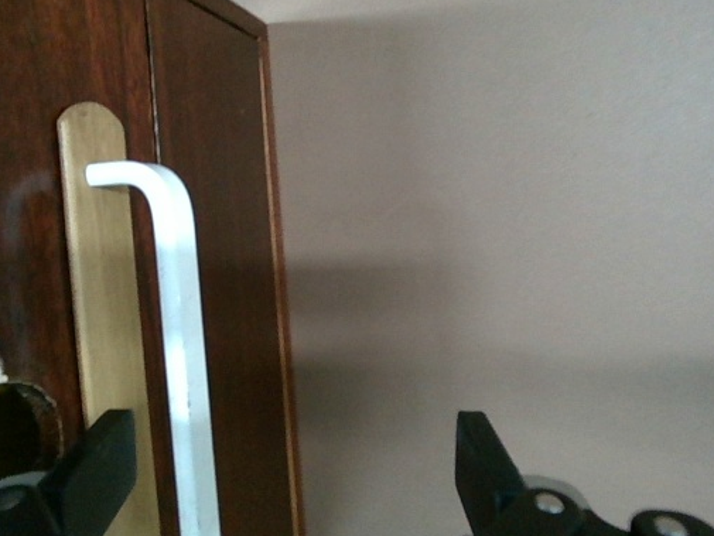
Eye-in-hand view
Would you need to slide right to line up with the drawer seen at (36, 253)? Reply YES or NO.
NO.
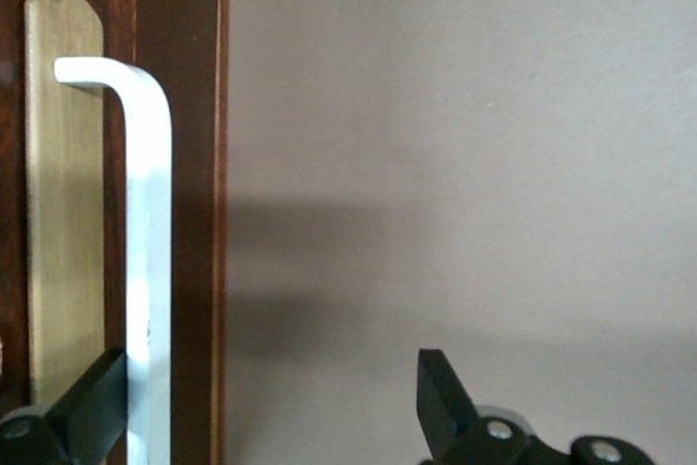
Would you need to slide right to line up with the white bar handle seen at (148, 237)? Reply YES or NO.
NO.
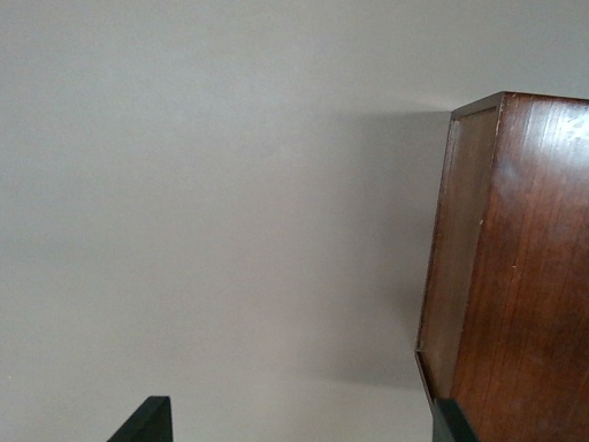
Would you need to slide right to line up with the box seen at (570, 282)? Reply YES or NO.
YES.
